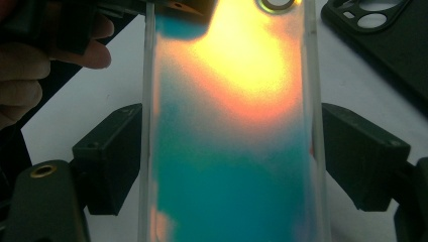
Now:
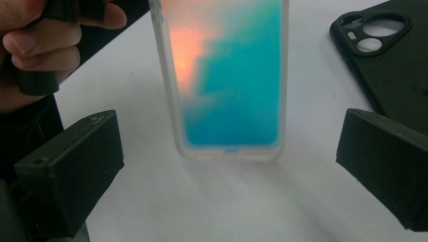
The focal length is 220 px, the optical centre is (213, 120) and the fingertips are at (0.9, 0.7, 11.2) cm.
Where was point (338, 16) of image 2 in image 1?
[328, 0]
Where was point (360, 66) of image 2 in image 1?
[367, 44]
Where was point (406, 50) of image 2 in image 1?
[418, 19]
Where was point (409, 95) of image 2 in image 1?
out of view
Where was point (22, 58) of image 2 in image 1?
out of view
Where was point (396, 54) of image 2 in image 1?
[406, 25]
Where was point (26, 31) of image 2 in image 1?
out of view
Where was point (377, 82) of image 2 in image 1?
[393, 57]
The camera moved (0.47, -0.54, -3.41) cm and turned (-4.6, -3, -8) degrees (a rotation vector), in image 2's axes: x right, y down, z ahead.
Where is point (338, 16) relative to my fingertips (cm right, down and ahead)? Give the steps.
Match in image 1: (328, 0)
Lens distortion: small
With the camera's turn undone = (328, 0) rotated by (4.6, 3, 8) degrees = (367, -9)
Shift in x = 367 - 338 = 29 px
Pixels from centre = 367 - 213 = 154 px
Depth = (focal length * move right - pixels from centre * move ahead) / shift = (220 * 0.47 - 154 * (-3.41)) / 29 = (103.4 - (-525.14)) / 29 = 628.54 / 29 = 21.7 cm
Right of the camera ~ 12.5 cm
Down from the camera ~ -10.4 cm
Offset = (right, down, depth) - fingertips = (12.5, -10.4, 21.7) - (0.9, 0.7, 11.2) = (11.6, -11.1, 10.5) cm
Is that point where the fingertips would close? no
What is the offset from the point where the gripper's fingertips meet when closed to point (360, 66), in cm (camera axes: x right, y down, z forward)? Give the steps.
Match in image 1: (367, 44)
Lens distortion: small
With the camera's turn undone = (367, 44) rotated by (4.6, 3, 8) degrees = (401, 45)
Shift in x = 401 - 360 = 41 px
Pixels from centre = 401 - 213 = 188 px
Depth = (focal length * move right - pixels from centre * move ahead) / shift = (220 * 0.47 - 188 * (-3.41)) / 41 = (103.4 - (-641.08)) / 41 = 744.48 / 41 = 18.2 cm
Right of the camera ~ 12.3 cm
Down from the camera ~ -4.6 cm
Offset = (right, down, depth) - fingertips = (12.3, -4.6, 18.2) - (0.9, 0.7, 11.2) = (11.4, -5.3, 7.0) cm
Is that point where the fingertips would close? no
